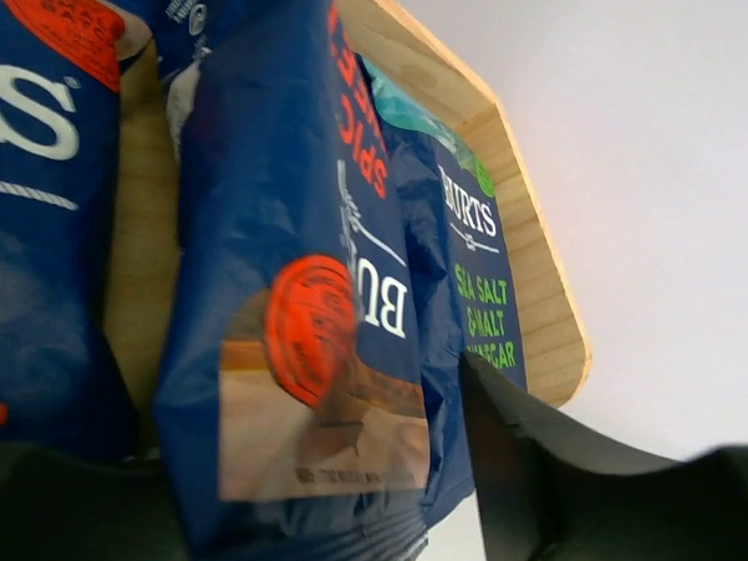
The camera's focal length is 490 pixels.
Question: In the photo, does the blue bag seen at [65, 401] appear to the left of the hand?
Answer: yep

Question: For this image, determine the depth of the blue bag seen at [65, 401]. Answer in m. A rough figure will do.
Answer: 0.07 meters

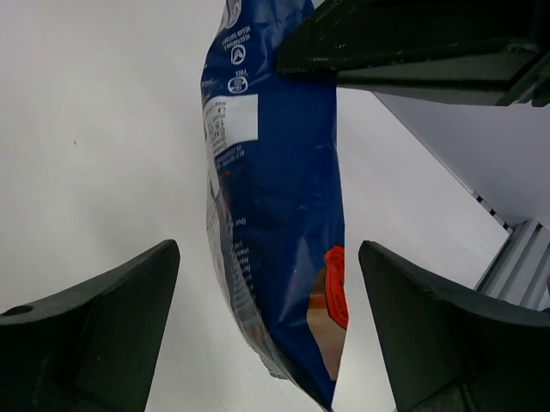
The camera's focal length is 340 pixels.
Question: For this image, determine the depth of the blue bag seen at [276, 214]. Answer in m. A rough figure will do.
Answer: 0.11 meters

